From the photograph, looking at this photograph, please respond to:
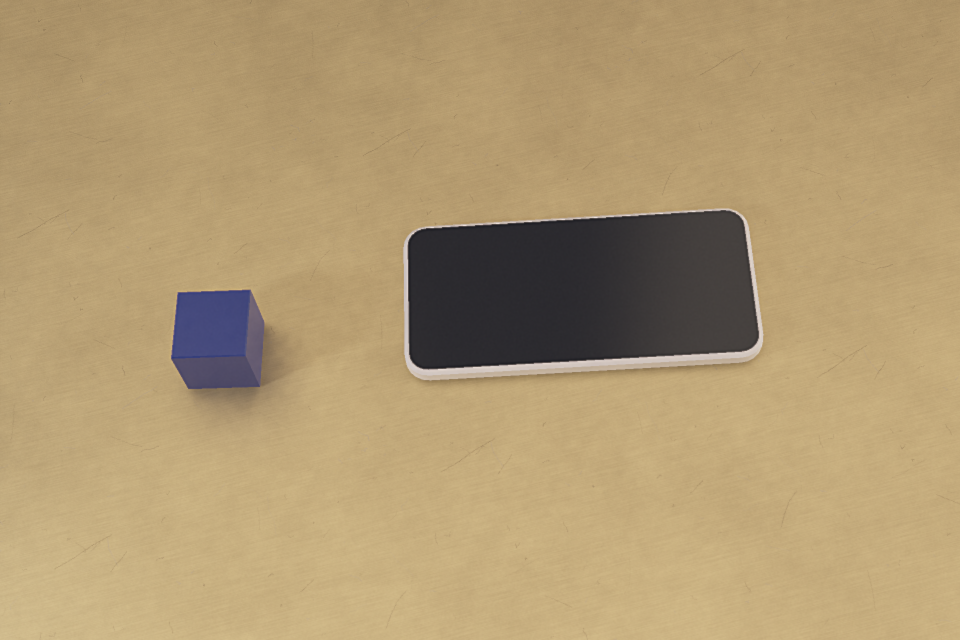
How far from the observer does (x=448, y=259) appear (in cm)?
66.2

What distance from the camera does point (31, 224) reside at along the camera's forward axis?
0.69 m

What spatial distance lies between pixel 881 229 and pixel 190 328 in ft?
1.01

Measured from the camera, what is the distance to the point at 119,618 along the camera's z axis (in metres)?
0.60

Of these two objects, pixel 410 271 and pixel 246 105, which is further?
pixel 246 105

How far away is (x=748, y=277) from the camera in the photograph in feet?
2.12

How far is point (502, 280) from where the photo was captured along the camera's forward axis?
0.66m

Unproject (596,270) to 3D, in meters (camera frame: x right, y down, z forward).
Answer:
(0.052, -0.022, 0.654)

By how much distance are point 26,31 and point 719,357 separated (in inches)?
15.24

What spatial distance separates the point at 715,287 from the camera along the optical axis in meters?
0.65

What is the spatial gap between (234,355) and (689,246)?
205mm

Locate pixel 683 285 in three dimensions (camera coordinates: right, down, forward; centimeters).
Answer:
(8.9, -1.5, 64.8)

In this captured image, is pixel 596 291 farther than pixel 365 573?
Yes

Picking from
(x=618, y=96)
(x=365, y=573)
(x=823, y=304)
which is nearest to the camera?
(x=365, y=573)

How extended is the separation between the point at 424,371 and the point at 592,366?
2.85 inches

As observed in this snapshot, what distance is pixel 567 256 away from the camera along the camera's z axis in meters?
0.66

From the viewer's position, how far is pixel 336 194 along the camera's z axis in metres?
0.69
